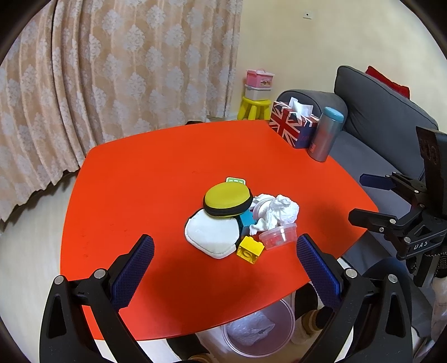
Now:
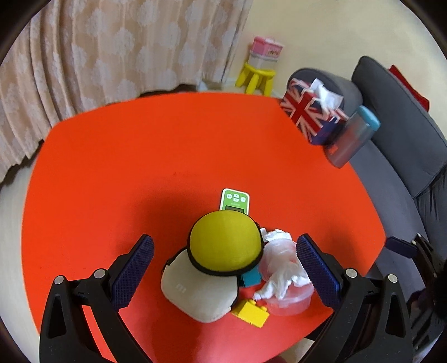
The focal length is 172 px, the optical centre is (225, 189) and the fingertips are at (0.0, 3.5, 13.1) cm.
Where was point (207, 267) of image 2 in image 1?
[215, 207]
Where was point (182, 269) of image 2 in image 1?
[200, 219]
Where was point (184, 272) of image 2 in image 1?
[201, 221]
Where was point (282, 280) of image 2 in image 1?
[268, 216]
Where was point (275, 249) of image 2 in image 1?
[263, 202]
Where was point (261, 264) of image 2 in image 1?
[254, 211]
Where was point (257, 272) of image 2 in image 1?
[252, 217]
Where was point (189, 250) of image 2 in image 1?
[204, 205]
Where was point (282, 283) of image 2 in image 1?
[268, 218]
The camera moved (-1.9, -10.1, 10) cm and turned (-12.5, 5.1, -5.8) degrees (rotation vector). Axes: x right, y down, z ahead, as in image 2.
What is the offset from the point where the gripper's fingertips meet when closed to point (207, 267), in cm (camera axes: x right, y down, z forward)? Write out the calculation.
Match in image 1: (215, 207)
Lens distortion: small
Without the rotation = (215, 207) rotated by (12.5, -5.1, 5.8) degrees = (200, 167)
Shift in y = 167 − 267 = -100 px
Pixels from centre = 167 − 189 = -22 px
Depth = (focal length × move down − pixels from centre × move ahead) ÷ shift = (172 × (-10.1) − (-22) × 10) ÷ (-100) = (-1737.2 − (-220)) ÷ (-100) = -1517.2 ÷ (-100) = 15.2 cm
Right of the camera ≈ -1.8 cm
Down from the camera ≈ 7.5 cm
Offset = (right, down, depth) − fingertips = (-1.8, 7.5, 15.2) − (0.0, 3.5, 13.1) = (-1.8, 4.0, 2.1) cm
Between the fingers? no
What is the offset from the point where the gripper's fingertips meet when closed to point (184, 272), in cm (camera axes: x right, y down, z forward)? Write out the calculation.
Match in image 1: (201, 221)
Lens distortion: too large to triangulate
Depth ≈ 16.5 cm
Right of the camera ≈ -4.4 cm
Down from the camera ≈ 8.9 cm
Offset = (right, down, depth) − fingertips = (-4.4, 8.9, 16.5) − (0.0, 3.5, 13.1) = (-4.4, 5.4, 3.4) cm
Between the fingers? no
